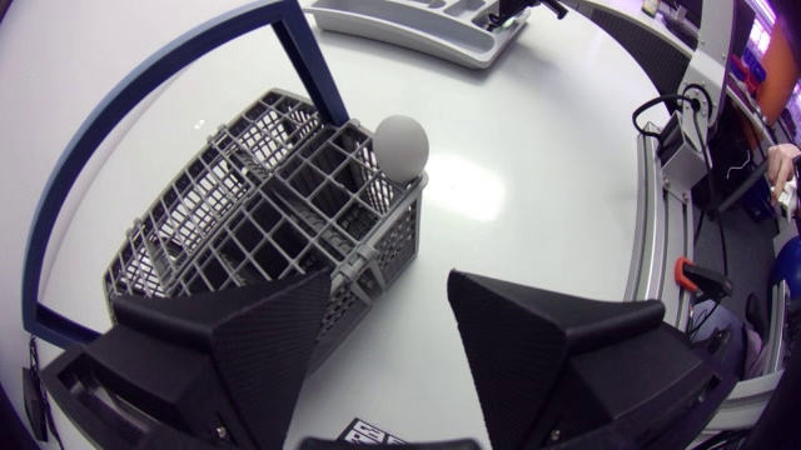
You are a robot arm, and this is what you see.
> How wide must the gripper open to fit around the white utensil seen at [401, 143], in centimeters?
Maybe 2.6 centimeters.
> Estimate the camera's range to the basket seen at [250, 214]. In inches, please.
About 5.8 inches from the camera.
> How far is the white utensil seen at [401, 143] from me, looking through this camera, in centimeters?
Depth: 12.8 centimeters.
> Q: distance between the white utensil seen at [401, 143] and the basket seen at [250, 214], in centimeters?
Best guess: 9.3 centimeters.
